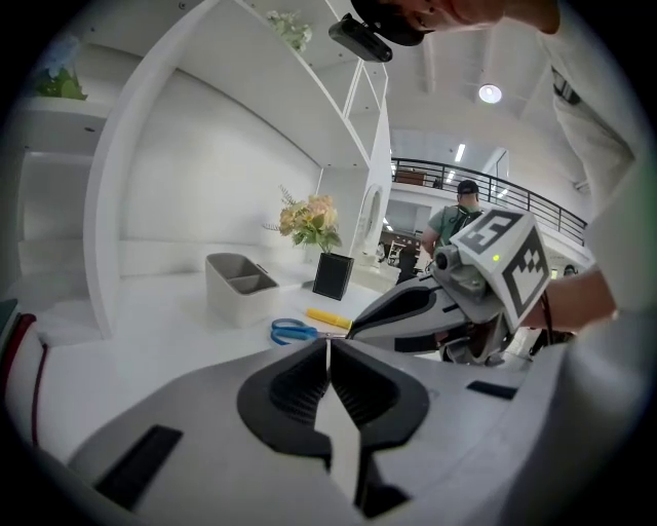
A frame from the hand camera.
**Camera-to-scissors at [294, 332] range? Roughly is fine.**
0.2 meters

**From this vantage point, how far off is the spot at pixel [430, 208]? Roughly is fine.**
3.4 meters

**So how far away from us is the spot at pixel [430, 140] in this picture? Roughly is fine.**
3.2 meters

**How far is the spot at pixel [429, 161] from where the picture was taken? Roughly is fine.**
3.4 meters

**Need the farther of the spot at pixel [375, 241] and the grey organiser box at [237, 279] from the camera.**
the spot at pixel [375, 241]

